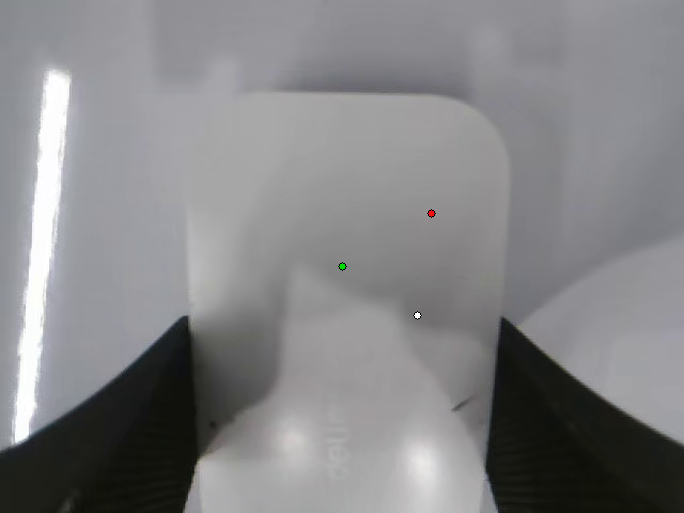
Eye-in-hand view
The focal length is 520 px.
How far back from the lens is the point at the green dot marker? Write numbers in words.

ten centimetres

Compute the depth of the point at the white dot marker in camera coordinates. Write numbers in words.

ten centimetres

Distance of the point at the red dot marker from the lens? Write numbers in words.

ten centimetres

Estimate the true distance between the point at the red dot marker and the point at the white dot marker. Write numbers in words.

two centimetres

